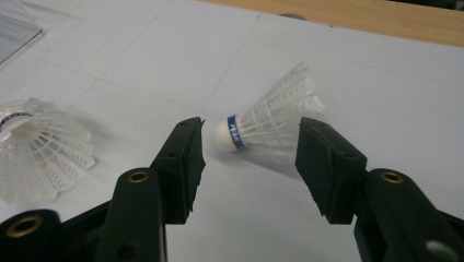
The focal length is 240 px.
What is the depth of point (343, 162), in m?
0.072
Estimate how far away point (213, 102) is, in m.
0.215
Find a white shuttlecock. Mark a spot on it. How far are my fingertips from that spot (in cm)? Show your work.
Where the fingertips would meet: pixel (250, 144), depth ≈ 11.2 cm
White shuttlecock: pixel (47, 159), depth ≈ 19.6 cm
Ahead = object depth - fingertip depth = 19.6 - 11.2 = 8.4 cm
Right of the fingertips ≈ -16.2 cm
Down from the fingertips ≈ 1.8 cm
Total distance = √(ahead² + right² + down²) = √(8.4² + (-16.2)² + 1.8²) = 18.3 cm
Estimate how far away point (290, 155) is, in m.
0.183
